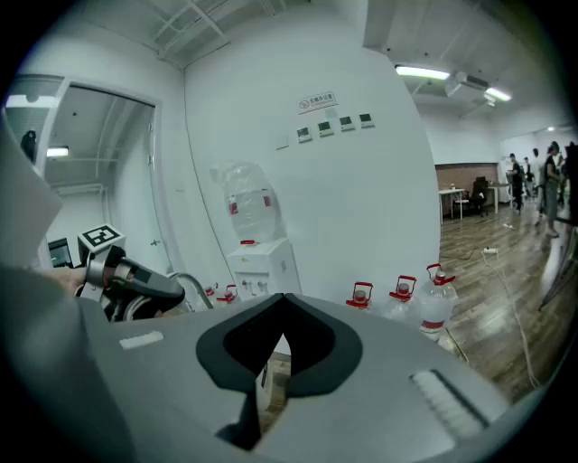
Q1. What is the distance between the camera and the surface at x=312, y=137?
A1. 70.3 cm

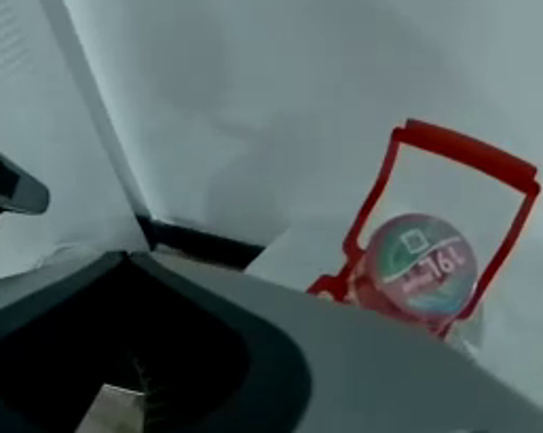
Q2. What is the distance between the camera and the surface at x=212, y=189?
A2. 51.7 cm

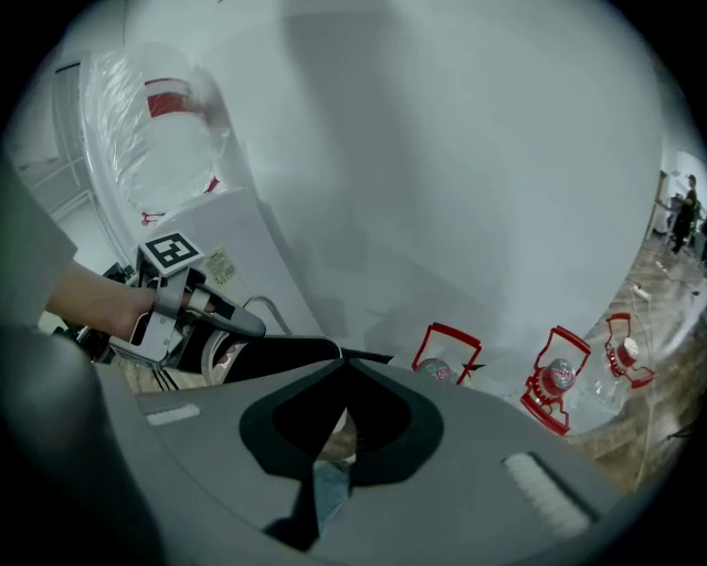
Q3. What is the distance between the camera and the surface at x=451, y=378?
A3. 22.2 cm

